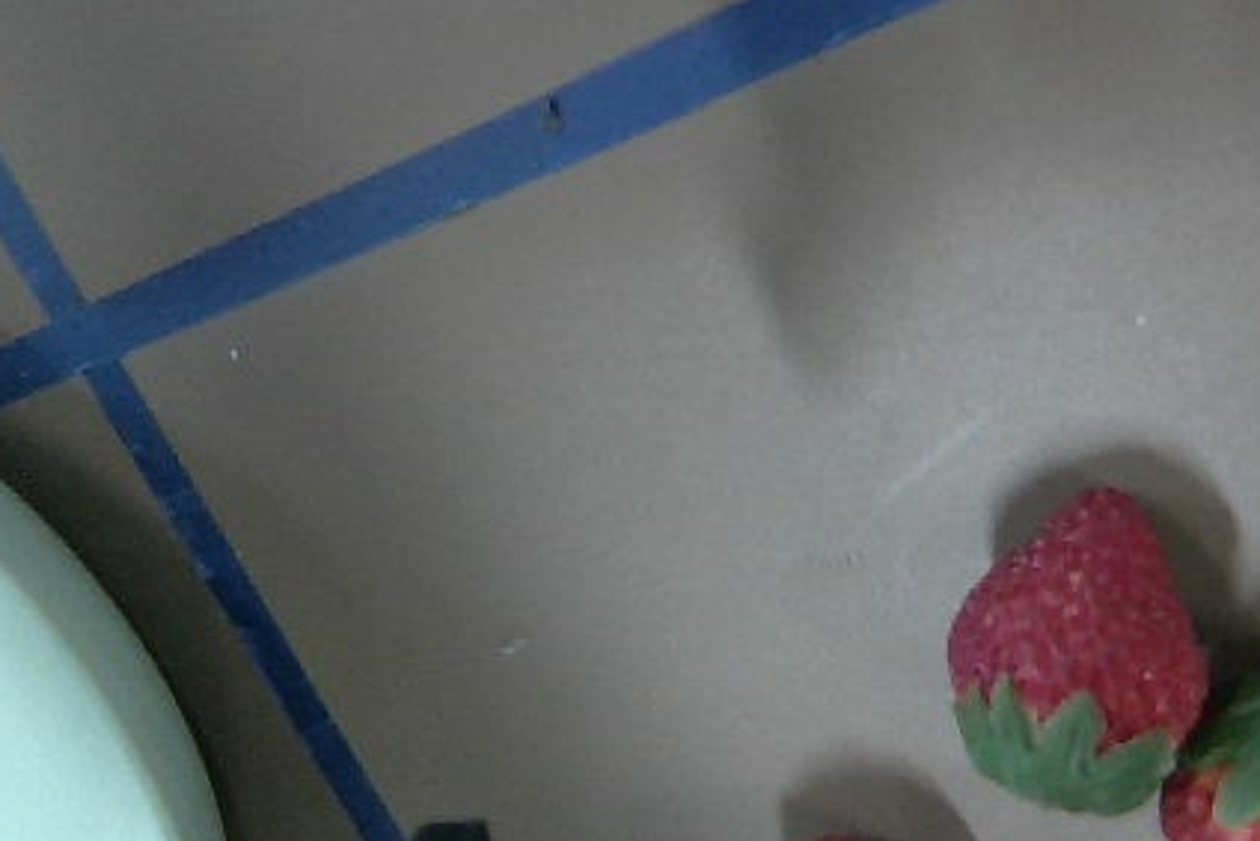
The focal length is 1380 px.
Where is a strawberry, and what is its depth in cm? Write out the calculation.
Pixel: (1077, 664)
Endpoints: (1025, 544), (1126, 810)
Apparent span = sqrt((1126 - 1025)**2 + (810 - 544)**2) = 285 px
Actual span ~ 3.4 cm
Depth = focal length * actual span / apparent span = 1380 * 3.4 / 285 = 16.5 cm
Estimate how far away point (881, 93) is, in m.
0.170
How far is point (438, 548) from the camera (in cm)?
22.1
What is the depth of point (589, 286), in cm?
19.4
